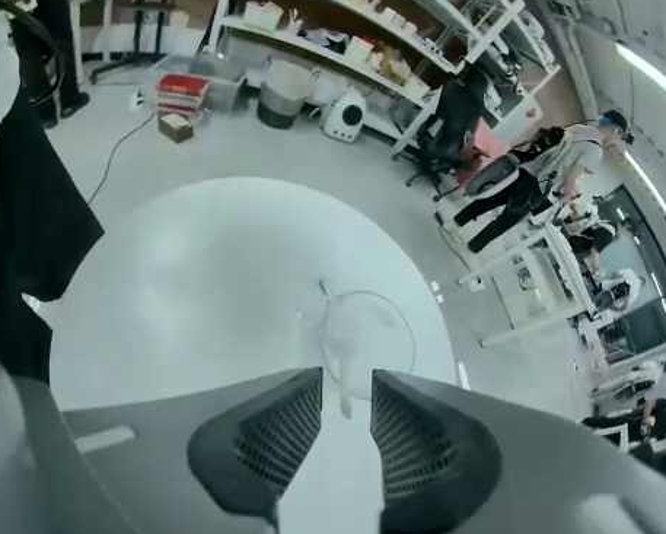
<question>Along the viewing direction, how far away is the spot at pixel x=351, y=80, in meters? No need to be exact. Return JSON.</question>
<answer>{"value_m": 2.05}</answer>
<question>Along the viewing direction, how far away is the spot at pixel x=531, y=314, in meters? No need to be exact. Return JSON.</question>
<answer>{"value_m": 1.98}</answer>
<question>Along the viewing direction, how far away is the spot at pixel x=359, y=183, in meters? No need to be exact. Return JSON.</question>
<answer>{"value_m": 1.66}</answer>
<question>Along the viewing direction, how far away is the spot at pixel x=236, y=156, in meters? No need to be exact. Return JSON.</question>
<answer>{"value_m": 1.28}</answer>
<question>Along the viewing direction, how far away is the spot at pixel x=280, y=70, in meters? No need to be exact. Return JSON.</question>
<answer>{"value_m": 1.29}</answer>
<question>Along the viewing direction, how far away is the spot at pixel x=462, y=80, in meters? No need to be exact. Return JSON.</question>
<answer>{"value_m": 1.20}</answer>
